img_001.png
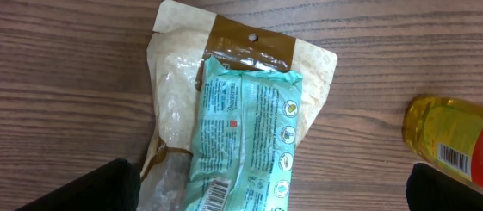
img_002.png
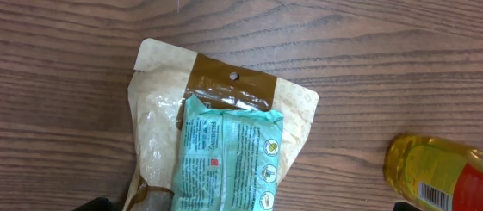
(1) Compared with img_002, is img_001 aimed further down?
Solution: yes
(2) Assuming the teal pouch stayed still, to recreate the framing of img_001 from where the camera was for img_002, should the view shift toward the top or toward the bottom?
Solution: toward the bottom
